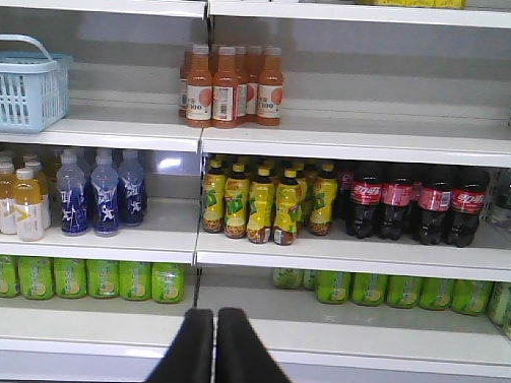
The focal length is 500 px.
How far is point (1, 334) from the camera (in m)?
1.360
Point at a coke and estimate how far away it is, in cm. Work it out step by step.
Location: (470, 187)
Edge pixels: (451, 203), (480, 211)
Size in the image = sqrt((480 - 451)^2 + (211 - 203)^2) = 30 px
True size: about 7.8 cm
Depth = focal length * true size / size in the image = 500 * 7.8 / 30 = 130.0 cm
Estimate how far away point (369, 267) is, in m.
1.291
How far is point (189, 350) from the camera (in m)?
0.095
